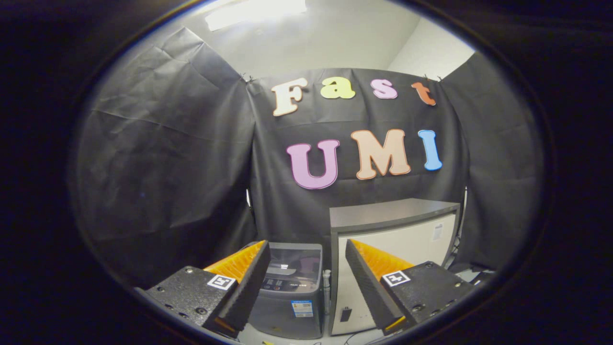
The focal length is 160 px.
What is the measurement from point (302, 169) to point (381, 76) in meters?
0.857

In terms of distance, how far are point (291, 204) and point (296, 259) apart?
0.968 ft

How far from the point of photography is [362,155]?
67.9cm

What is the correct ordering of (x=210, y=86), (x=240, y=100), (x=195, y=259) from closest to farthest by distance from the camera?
(x=195, y=259) < (x=210, y=86) < (x=240, y=100)

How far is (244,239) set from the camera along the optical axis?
69.0 centimetres

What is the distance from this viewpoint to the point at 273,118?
761 millimetres

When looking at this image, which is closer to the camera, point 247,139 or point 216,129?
point 216,129

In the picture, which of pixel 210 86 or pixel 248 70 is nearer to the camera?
pixel 210 86

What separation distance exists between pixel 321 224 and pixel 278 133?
0.551 meters

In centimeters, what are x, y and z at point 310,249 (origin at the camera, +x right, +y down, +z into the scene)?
(-0.2, 34.5, 60.3)

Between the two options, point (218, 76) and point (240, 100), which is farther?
point (240, 100)

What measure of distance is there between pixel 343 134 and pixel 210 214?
2.369ft

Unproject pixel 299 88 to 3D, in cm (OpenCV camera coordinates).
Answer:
(-6.5, -59.0, 75.4)

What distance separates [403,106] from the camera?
2.234 feet

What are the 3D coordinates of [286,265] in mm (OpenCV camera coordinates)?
(-91, 376, 507)

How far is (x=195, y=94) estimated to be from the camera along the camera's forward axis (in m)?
0.447

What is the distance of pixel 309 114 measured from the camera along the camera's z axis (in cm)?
73.8

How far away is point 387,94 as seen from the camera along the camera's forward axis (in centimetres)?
70.2

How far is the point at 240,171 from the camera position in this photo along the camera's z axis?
72.5cm

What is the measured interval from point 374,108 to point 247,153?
720 mm

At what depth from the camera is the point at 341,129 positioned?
2.330ft

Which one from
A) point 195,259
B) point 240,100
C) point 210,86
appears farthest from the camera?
point 240,100

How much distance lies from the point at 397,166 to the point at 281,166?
0.551 m
